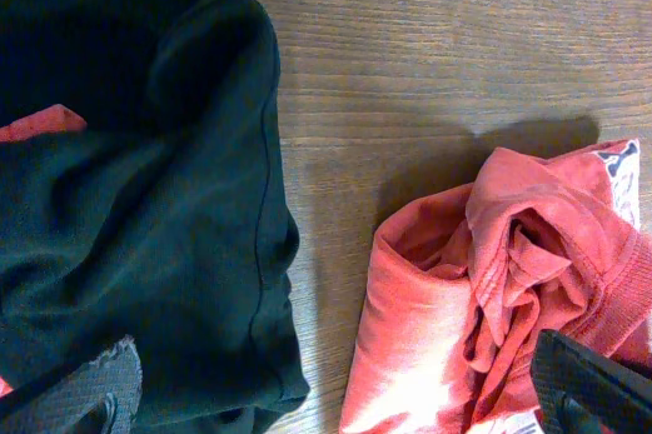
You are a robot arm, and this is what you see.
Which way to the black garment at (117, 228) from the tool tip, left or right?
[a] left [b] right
a
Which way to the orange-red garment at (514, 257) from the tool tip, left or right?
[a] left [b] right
b
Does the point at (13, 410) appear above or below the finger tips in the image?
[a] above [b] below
b
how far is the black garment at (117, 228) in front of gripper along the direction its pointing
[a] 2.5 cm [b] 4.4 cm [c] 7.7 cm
b
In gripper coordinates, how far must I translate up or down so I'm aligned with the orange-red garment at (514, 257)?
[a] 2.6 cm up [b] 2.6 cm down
b
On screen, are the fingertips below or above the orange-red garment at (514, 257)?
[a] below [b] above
a
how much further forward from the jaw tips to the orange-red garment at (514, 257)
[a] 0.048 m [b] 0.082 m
b
